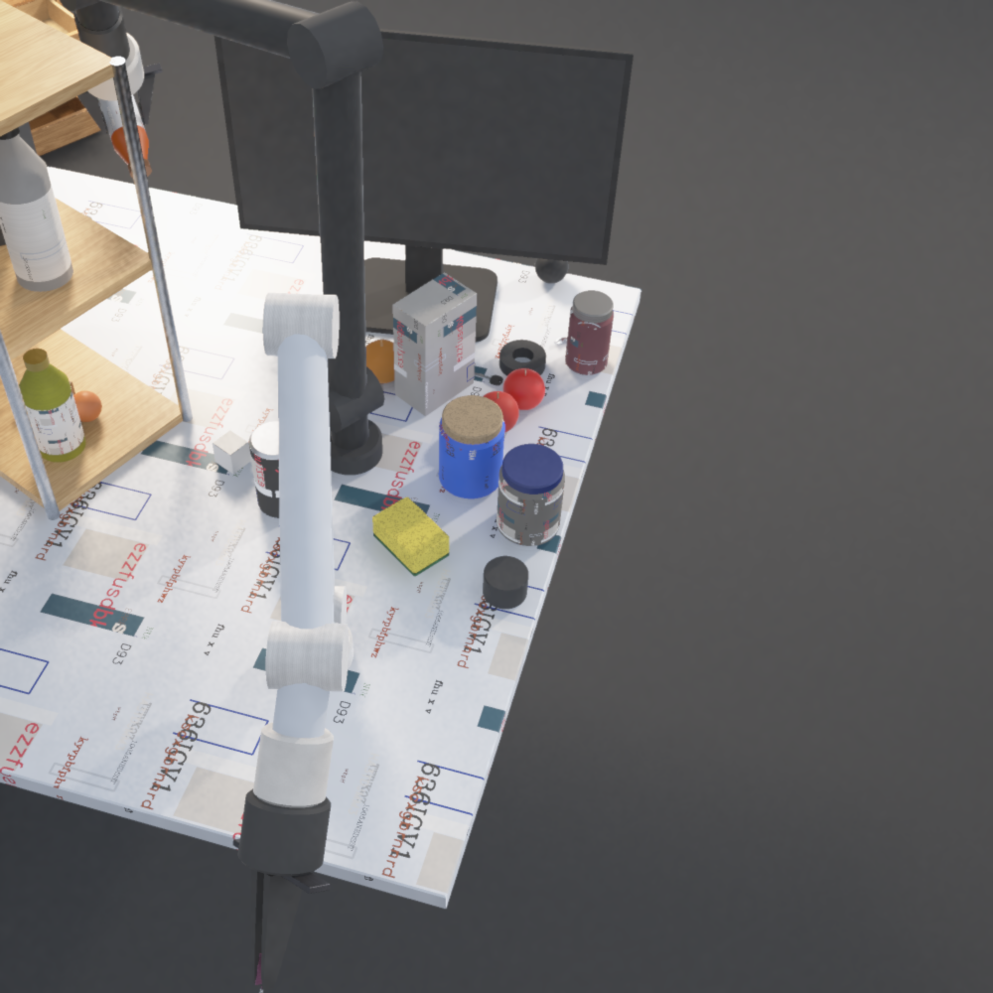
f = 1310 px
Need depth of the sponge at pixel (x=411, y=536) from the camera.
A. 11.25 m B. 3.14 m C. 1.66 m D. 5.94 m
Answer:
C
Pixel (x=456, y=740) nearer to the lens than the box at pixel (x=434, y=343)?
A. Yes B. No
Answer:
A
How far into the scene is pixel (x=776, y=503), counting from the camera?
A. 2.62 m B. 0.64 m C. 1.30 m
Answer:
A
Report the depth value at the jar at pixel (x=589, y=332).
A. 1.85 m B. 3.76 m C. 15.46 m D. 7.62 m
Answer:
A
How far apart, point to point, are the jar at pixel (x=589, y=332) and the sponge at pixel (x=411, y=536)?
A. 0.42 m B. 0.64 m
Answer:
A
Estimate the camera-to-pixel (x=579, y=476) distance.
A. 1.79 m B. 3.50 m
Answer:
A
